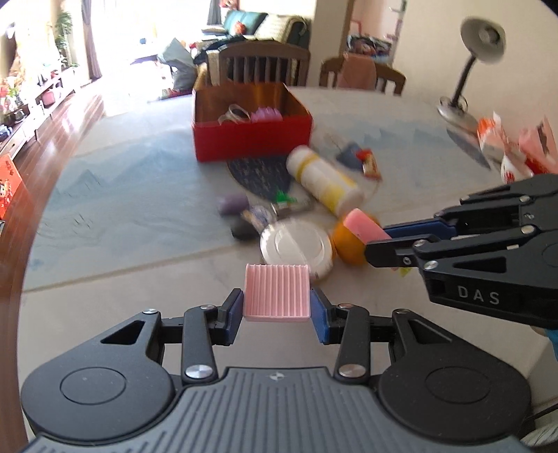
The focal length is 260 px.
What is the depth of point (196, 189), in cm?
33.9
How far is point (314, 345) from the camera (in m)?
0.217
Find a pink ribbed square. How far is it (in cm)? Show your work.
Location: (277, 294)
Edge pixels: (277, 264), (277, 321)
Span in the image = 321 - 264 = 57 px
Physical span ≈ 3.6 cm
Distance = focal length * physical span / span in the image = 260 * 3.6 / 57 = 16.4 cm
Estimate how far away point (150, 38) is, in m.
2.923
